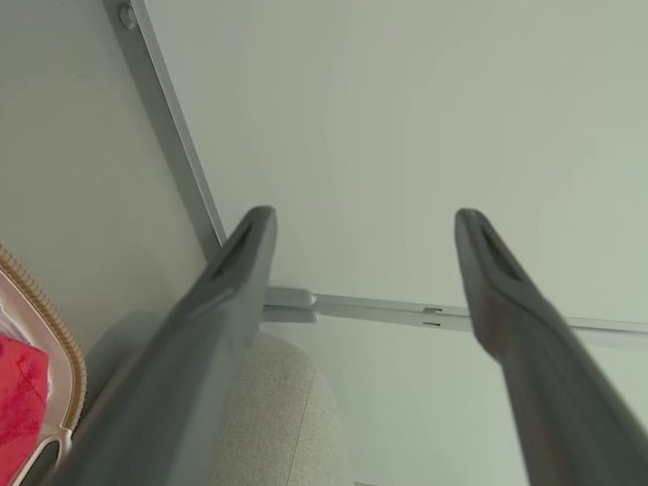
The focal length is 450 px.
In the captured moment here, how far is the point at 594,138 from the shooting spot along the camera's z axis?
558 millimetres

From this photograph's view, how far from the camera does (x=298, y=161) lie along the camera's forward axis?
0.709 m

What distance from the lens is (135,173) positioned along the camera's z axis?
2.366 feet

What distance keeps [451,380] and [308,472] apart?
0.580 m

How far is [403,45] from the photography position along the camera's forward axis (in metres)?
0.536

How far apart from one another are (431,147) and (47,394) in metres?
0.547

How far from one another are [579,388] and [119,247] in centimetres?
73.8

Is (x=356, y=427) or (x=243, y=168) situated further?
(x=356, y=427)

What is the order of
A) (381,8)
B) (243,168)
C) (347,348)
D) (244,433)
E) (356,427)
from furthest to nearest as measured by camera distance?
1. (356,427)
2. (347,348)
3. (243,168)
4. (244,433)
5. (381,8)

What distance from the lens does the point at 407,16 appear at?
1.673 feet

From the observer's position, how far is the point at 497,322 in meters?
0.076

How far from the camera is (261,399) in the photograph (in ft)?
1.951

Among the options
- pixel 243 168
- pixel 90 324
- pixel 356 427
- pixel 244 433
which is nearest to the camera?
pixel 244 433

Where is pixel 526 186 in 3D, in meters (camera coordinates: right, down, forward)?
(0.308, -0.085, 0.642)

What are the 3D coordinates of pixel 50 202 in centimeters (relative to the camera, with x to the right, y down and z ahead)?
(-34.7, -5.3, 57.4)

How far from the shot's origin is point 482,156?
0.623m

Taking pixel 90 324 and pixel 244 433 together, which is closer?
pixel 244 433

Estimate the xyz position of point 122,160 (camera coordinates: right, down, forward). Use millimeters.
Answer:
(-310, -129, 689)

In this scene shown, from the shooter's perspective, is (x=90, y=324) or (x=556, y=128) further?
(x=90, y=324)

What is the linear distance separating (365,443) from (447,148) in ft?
3.593

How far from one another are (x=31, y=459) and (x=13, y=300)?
152 mm

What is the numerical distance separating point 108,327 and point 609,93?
0.779 metres

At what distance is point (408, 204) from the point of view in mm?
721
